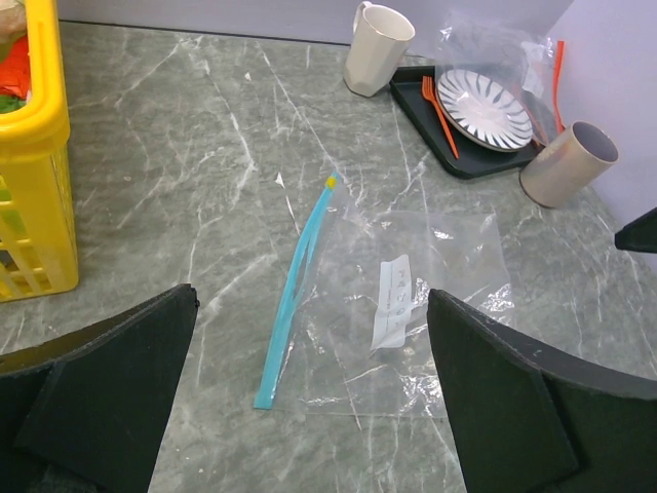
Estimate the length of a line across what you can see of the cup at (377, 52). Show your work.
Real size ~ 7.7 cm
Edge pixels: (353, 40), (399, 63)
Apparent size = sqrt((399 - 353)**2 + (63 - 40)**2) = 51 px
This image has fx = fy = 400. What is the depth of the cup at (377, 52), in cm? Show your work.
Depth = focal length * real size / apparent size = 400 * 7.7 / 51 = 60.4 cm
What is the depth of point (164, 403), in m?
0.122
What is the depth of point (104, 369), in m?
0.089
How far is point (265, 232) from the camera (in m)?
0.472
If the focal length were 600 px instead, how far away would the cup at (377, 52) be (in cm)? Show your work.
Depth = focal length * real size / apparent size = 600 * 7.7 / 51 = 90.6 cm
